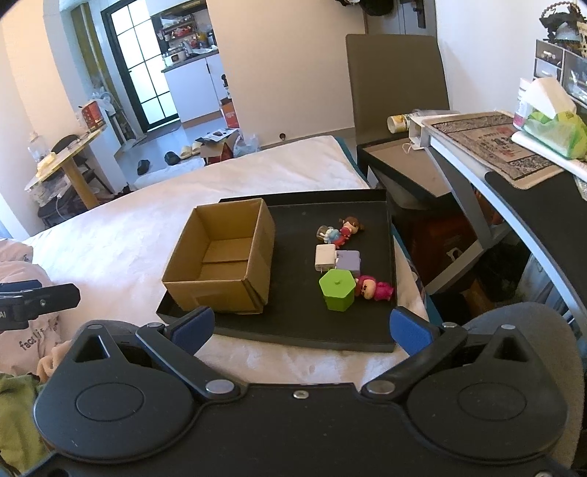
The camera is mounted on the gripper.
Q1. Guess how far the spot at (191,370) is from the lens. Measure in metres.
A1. Approx. 0.060 m

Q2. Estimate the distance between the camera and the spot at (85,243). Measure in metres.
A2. Approx. 0.768 m

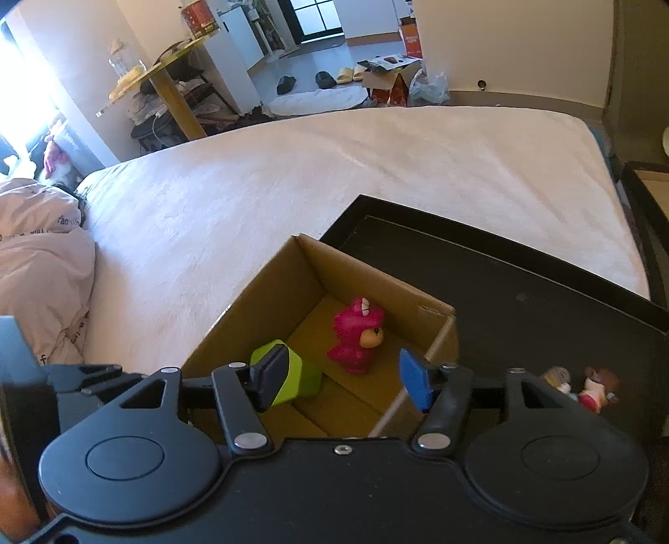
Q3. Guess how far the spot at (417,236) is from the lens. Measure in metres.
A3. Approx. 0.373 m

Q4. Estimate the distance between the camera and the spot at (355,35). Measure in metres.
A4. Approx. 2.149 m

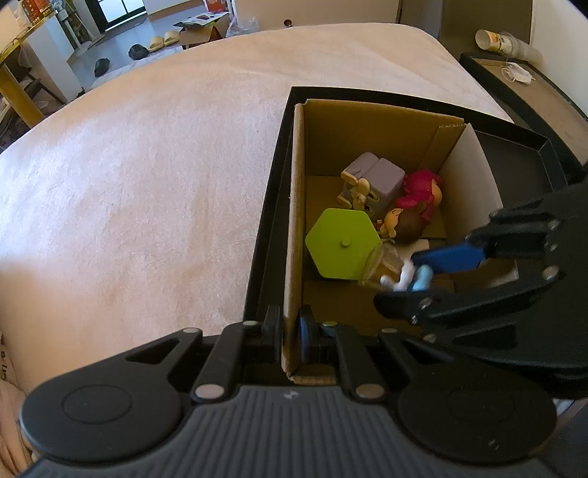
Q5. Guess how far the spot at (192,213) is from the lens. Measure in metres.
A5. Approx. 0.292 m

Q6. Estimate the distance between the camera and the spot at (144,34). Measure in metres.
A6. Approx. 1.558 m

